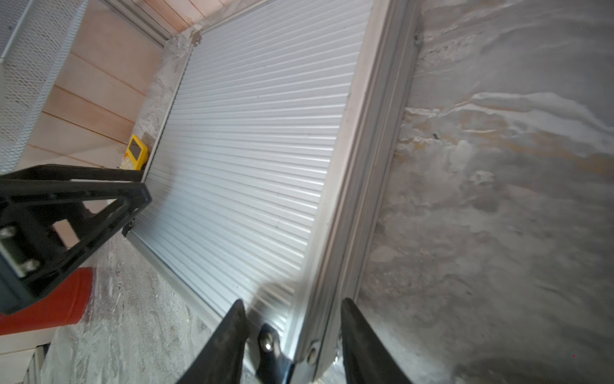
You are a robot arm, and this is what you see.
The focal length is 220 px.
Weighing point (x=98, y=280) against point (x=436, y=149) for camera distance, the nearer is point (x=436, y=149).
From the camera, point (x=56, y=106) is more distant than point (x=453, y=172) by 30.2 cm.
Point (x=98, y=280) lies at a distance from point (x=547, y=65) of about 58.7 cm.
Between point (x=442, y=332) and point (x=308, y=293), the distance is 8.0 cm.
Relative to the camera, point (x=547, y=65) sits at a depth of 11.0 cm.
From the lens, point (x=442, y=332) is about 10.7 cm away.
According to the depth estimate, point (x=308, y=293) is 7.9 cm from the camera.
